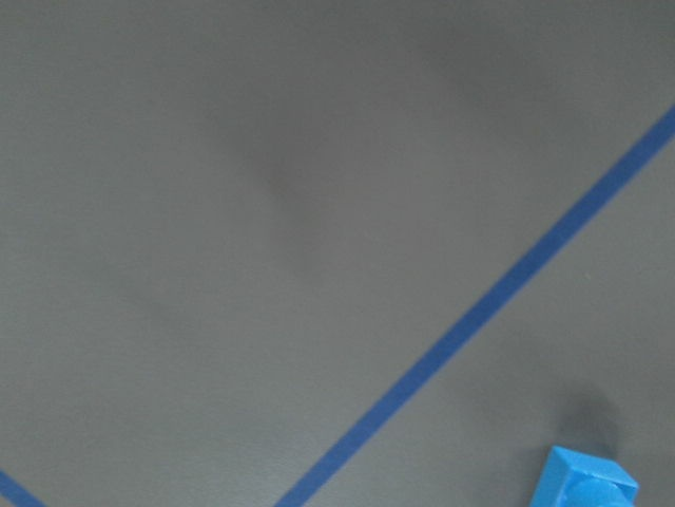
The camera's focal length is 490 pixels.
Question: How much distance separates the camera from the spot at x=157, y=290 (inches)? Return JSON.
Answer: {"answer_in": 8.6}

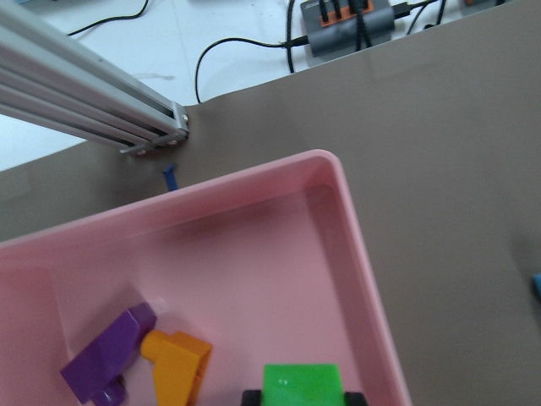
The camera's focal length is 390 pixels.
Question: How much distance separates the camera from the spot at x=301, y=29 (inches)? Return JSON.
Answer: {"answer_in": 18.5}

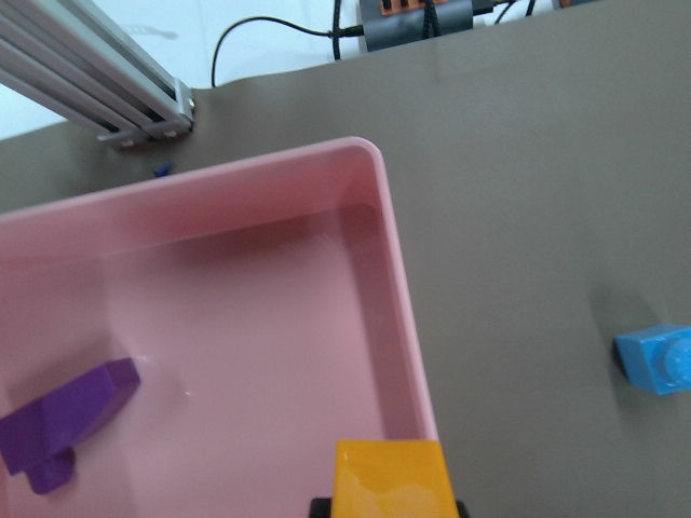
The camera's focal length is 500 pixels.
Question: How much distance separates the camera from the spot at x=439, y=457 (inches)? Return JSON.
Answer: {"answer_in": 5.9}

